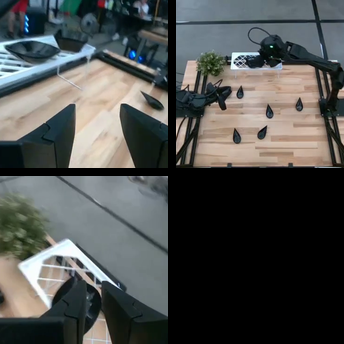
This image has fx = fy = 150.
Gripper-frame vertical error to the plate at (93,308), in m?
down: 0.116 m
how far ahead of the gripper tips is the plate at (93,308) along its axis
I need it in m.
roughly 0.122 m
